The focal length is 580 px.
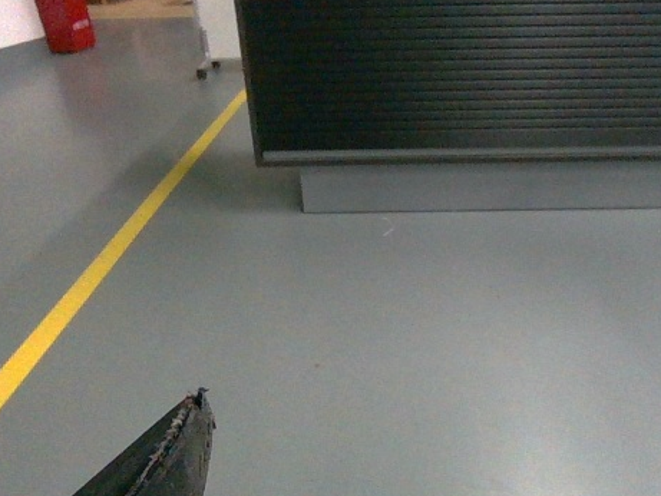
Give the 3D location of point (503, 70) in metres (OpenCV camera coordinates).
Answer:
(0.388, -0.398, 1.270)

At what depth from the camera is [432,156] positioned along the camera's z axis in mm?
1368

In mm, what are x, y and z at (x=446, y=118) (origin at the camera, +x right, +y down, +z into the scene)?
(270, -301, 1326)

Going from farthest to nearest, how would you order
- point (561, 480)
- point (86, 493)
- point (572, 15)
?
point (572, 15), point (561, 480), point (86, 493)

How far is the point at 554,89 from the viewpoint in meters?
1.279

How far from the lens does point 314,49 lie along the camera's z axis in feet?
4.211

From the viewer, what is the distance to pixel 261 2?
125.2cm

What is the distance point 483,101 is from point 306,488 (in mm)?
938

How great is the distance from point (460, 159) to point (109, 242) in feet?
2.804

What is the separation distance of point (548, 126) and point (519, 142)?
0.074 meters

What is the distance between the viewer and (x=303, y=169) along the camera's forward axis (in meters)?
1.455

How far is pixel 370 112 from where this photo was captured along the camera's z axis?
133.3cm

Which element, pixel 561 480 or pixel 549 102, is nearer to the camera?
pixel 561 480

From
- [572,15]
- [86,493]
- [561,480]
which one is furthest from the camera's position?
[572,15]

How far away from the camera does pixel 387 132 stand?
135.1 cm

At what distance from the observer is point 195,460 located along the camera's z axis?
94 millimetres

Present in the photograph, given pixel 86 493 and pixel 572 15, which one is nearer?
pixel 86 493

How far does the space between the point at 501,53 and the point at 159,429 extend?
1.315 meters

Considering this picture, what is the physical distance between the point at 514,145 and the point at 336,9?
1.659 feet

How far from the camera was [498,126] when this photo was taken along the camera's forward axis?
132.6cm

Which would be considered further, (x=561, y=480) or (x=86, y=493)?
(x=561, y=480)

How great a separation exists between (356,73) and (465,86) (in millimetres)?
246

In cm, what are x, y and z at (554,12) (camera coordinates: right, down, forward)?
(48.0, -50.8, 121.0)
